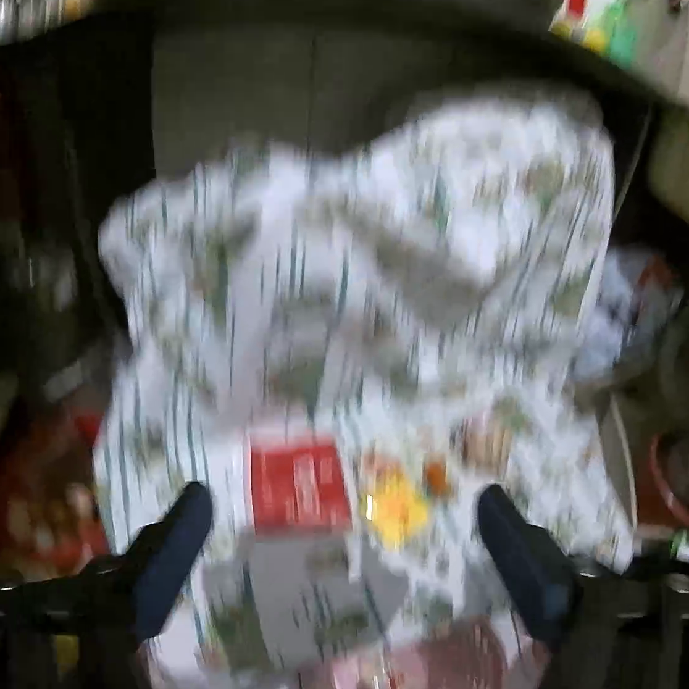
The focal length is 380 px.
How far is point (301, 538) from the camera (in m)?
0.338
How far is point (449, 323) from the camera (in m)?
0.454
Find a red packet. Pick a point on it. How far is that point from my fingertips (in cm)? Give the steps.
Where the fingertips would meet: pixel (340, 482), depth: about 13.1 cm
Red packet: pixel (297, 488), depth: about 36.7 cm
Forward = object depth - fingertip depth = 36.7 - 13.1 = 23.6 cm
Right of the fingertips: about -4.2 cm
Down from the fingertips: about 7.0 cm
Straight-line distance = sqrt(forward^2 + right^2 + down^2) = sqrt(23.6^2 + (-4.2)^2 + 7.0^2) = 25.0 cm
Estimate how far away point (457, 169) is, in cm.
33.1
